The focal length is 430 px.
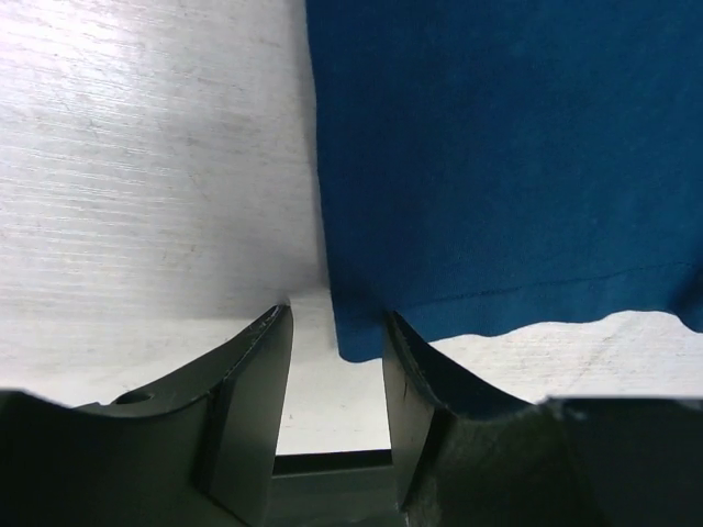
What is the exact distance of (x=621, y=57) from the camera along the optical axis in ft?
0.340

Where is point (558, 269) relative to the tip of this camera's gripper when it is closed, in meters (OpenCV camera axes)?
(0.081, -0.017, 0.006)

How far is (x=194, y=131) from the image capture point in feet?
0.326

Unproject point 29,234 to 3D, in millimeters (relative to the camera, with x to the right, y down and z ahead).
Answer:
(-83, -9, 111)

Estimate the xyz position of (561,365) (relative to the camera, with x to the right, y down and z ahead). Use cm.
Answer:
(10.4, 4.7, 21.0)

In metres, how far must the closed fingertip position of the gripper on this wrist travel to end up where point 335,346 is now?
0.023

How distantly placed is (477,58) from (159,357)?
0.138 metres

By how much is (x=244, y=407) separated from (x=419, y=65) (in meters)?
0.084

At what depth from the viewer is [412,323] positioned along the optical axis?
0.163 m

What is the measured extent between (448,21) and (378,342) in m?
0.112

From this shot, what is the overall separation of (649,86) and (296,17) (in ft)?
0.301

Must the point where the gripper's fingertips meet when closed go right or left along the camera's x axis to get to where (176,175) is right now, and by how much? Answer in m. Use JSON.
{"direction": "left", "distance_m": 0.038}

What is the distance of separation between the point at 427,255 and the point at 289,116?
6.4cm

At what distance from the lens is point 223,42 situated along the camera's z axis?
0.287 feet

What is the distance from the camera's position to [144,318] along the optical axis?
140mm

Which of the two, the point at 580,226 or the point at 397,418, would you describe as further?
the point at 580,226

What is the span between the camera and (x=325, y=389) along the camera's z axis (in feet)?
0.620

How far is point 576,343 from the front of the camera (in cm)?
19.7

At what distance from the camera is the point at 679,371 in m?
0.238

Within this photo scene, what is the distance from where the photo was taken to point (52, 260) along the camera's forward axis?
11.8cm

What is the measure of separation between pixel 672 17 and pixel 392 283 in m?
0.099

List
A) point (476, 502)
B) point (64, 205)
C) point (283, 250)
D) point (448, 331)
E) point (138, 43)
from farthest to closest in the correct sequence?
point (448, 331), point (283, 250), point (64, 205), point (138, 43), point (476, 502)

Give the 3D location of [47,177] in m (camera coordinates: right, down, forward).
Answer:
(-0.071, -0.022, 0.101)

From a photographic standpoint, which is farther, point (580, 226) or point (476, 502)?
point (580, 226)

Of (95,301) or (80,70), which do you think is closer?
(80,70)

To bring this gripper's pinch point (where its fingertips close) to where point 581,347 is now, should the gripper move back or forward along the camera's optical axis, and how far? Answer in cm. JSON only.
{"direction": "forward", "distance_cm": 5.2}

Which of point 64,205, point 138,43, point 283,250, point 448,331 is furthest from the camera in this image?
point 448,331
